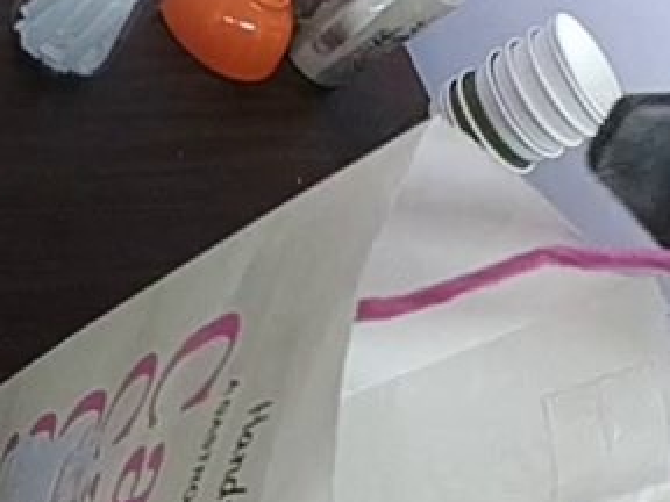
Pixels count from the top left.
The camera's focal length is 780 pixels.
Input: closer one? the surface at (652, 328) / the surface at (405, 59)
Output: the surface at (652, 328)
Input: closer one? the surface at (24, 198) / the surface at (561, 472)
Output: the surface at (561, 472)
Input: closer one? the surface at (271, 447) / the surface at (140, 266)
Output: the surface at (271, 447)
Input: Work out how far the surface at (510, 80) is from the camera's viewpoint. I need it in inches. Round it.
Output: 20 inches
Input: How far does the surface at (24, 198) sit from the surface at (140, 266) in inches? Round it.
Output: 3 inches
